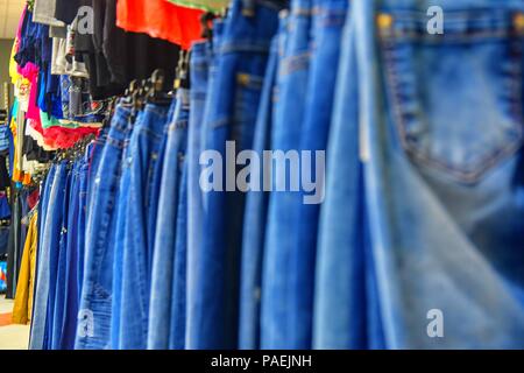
distance camera to the clothes hanger located at 158,89: 2.81 meters
point-to-point distance the dark blue jeans located at 257,211–the blue jeans located at 196,175: 0.26 meters
the dark blue jeans located at 257,211 camera depth: 2.00 meters
